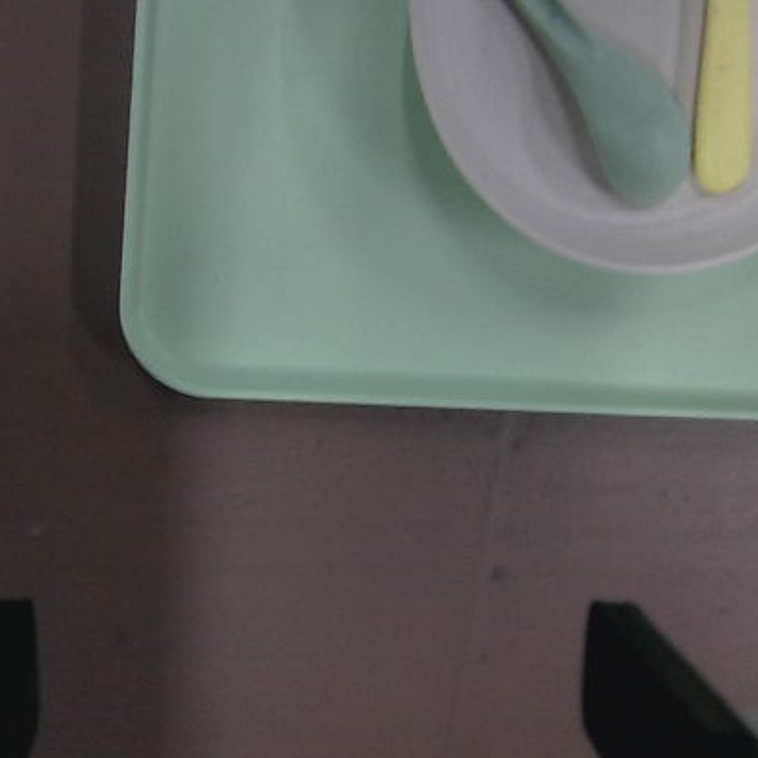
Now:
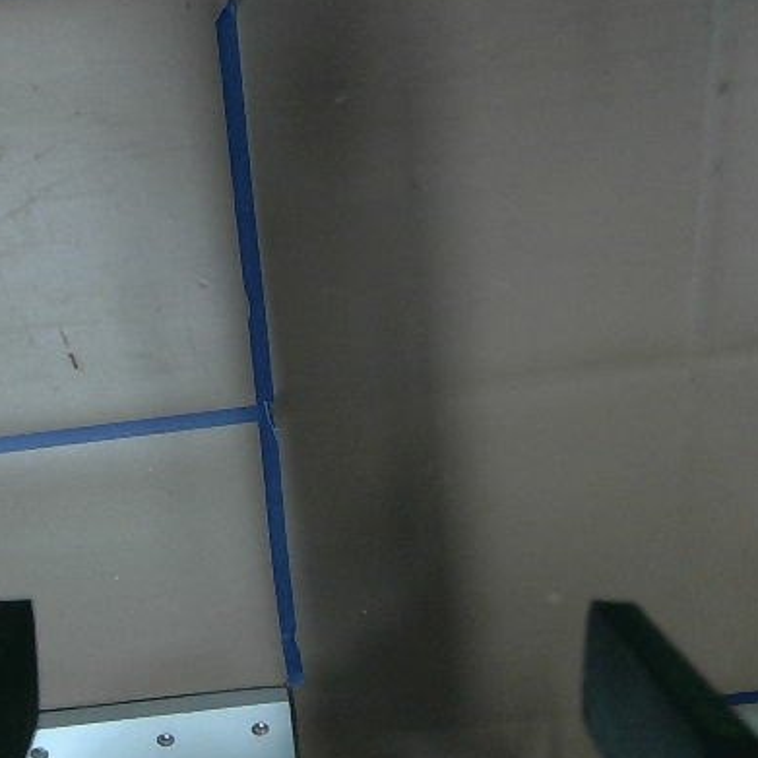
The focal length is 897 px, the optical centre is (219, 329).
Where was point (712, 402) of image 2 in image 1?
out of view
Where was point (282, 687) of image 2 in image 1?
out of view
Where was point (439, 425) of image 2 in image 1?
out of view
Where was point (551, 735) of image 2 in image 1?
out of view
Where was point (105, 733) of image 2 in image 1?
out of view
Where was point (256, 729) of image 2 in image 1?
out of view
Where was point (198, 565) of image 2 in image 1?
out of view
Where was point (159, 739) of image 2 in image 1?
out of view
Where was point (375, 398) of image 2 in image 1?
out of view
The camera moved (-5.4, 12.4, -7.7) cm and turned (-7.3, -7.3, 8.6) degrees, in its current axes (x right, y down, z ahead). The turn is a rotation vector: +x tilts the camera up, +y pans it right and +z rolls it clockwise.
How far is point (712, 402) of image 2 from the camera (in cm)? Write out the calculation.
In image 1: out of view, so can't triangulate
Estimated depth ≈ 51.6 cm
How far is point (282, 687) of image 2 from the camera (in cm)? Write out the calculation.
In image 1: out of view, so can't triangulate
Estimated depth ≈ 56.8 cm
